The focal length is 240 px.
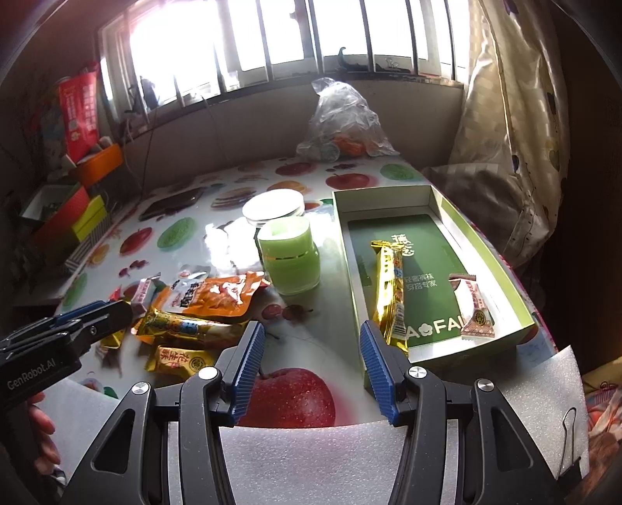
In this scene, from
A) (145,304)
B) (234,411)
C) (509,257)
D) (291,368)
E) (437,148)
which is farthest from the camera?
(437,148)

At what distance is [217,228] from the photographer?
36.1cm

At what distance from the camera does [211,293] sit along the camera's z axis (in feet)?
0.727

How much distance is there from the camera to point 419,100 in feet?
1.716

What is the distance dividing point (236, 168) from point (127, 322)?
0.568m

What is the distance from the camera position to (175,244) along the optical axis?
0.349 m

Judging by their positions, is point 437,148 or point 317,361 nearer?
point 317,361

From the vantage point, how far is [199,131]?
56.6 centimetres

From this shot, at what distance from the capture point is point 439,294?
0.672 ft

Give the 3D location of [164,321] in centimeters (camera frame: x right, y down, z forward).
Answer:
(-13.8, 5.4, 19.3)

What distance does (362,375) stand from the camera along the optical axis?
6.59 inches

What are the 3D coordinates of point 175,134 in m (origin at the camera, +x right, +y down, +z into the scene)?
(-0.402, -0.390, 0.558)

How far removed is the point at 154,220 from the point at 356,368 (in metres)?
0.503

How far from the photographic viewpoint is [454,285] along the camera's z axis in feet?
0.652

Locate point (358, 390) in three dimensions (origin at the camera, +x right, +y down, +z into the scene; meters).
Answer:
(0.036, 0.094, 0.159)

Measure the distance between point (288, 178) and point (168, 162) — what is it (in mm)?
431

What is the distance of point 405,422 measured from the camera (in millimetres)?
62

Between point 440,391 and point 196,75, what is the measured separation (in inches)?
32.26

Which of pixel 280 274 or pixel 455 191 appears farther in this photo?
pixel 455 191

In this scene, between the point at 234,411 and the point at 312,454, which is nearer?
the point at 234,411

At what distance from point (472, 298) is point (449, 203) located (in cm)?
14.2

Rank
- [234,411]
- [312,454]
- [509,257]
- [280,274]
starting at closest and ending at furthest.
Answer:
[234,411]
[312,454]
[280,274]
[509,257]

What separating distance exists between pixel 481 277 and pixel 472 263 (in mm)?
22
